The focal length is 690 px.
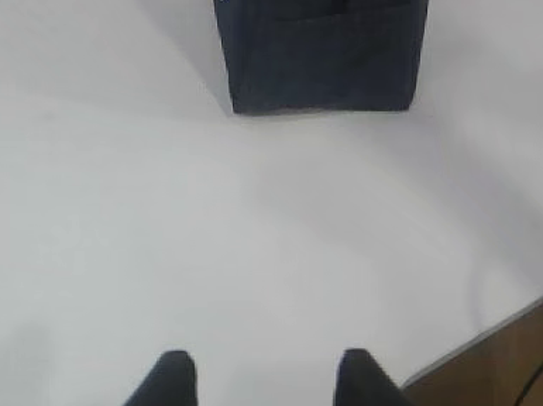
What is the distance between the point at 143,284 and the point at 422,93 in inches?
9.00

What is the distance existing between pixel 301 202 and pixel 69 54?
19.4cm

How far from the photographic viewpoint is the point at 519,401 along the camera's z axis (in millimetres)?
1029

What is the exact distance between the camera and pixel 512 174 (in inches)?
17.16

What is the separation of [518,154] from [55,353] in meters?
0.30

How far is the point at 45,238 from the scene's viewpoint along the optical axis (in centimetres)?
38.7

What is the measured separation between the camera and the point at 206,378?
0.35 m

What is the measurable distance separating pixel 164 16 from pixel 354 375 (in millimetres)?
435

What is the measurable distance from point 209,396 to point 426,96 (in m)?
0.25

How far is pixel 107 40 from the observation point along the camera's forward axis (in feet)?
1.58

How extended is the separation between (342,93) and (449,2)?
0.495ft

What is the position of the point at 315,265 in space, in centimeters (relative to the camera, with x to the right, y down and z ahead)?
(2.5, 3.5, 38.9)

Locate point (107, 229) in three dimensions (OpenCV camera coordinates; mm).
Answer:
(-93, 15, 394)

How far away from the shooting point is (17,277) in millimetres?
372

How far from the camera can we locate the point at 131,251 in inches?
15.20

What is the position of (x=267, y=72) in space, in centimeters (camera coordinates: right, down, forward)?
(-0.3, -7.6, 40.8)

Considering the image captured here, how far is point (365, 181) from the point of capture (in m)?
0.42

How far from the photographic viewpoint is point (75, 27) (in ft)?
1.60
